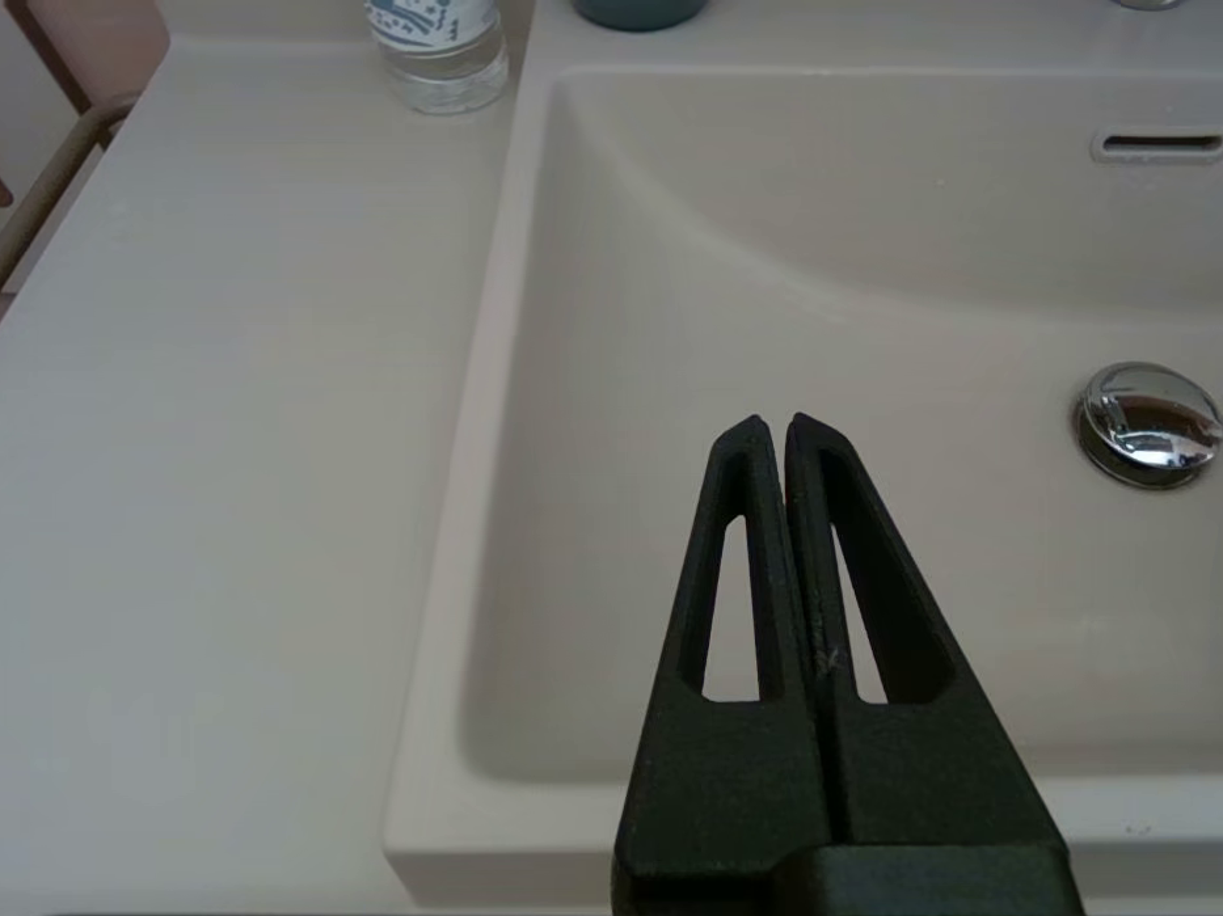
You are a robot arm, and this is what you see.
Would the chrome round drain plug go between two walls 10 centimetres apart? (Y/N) Y
